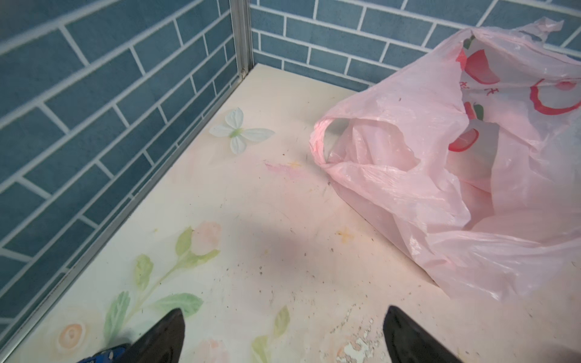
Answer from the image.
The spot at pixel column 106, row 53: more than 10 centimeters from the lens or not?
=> Yes
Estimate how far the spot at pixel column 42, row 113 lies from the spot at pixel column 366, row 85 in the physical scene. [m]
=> 0.543
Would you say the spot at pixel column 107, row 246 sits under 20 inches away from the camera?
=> Yes
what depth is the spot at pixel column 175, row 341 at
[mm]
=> 83
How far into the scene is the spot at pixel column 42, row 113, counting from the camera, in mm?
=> 220
